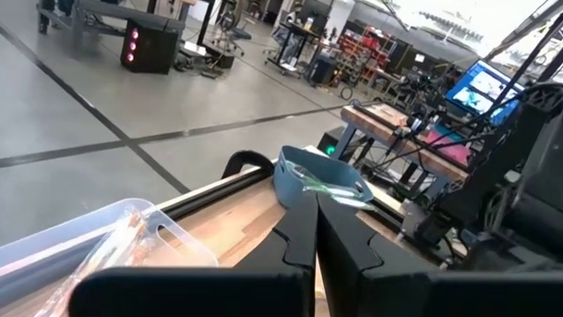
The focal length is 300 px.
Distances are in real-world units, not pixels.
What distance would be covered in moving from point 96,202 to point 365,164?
2160 mm

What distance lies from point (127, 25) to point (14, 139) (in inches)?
69.65

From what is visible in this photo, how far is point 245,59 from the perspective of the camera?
550.2 cm

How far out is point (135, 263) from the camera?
0.330 metres

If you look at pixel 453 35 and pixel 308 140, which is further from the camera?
pixel 453 35

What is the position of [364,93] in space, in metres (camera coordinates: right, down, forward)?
(1.465, -1.143, 5.267)

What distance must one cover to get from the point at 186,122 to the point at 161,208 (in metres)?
2.378

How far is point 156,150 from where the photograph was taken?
2139 millimetres

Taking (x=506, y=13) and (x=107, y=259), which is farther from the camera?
(x=506, y=13)

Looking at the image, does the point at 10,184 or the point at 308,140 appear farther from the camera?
the point at 308,140

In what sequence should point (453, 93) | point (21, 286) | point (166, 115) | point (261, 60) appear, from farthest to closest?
point (261, 60)
point (166, 115)
point (453, 93)
point (21, 286)

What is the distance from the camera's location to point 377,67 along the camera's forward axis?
16.663 ft

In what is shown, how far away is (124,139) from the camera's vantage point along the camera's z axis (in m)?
2.105

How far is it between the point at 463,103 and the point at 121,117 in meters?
2.723

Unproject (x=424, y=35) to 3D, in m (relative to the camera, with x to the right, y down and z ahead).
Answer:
(2.343, -2.015, 4.835)

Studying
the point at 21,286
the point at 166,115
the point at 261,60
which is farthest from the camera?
the point at 261,60

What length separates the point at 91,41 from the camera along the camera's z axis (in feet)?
11.065

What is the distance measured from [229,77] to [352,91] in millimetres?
2261

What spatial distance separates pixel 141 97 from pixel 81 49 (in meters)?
1.014

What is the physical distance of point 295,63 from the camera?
560.5 cm

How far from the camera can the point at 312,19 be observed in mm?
5208

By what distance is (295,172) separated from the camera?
66.3 centimetres

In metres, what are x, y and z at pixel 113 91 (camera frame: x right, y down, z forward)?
(-1.466, -0.578, 2.615)
